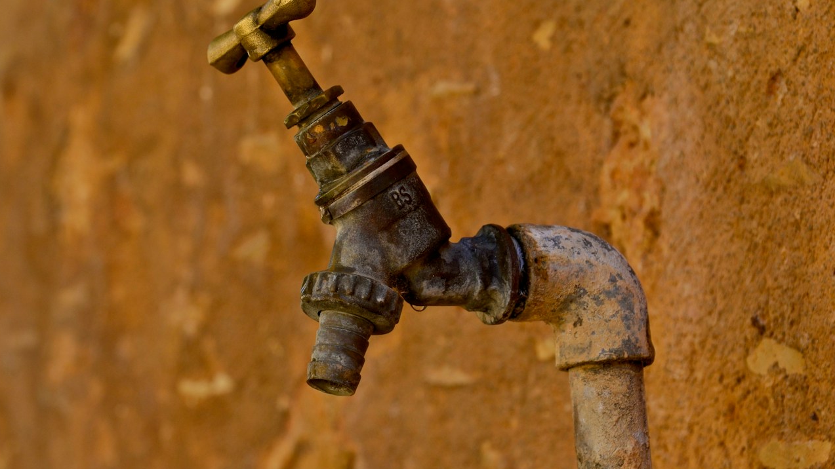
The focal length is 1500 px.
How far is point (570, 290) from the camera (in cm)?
45.2
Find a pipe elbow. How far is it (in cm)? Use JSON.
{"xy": [583, 297], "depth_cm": 45.3}
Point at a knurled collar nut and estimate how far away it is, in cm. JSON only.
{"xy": [351, 297], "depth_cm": 43.3}
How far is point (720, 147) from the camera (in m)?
0.505
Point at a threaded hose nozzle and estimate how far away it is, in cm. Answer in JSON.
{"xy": [339, 353], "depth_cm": 43.0}
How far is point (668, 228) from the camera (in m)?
0.518
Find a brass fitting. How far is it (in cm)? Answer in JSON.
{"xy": [365, 209], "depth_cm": 44.7}
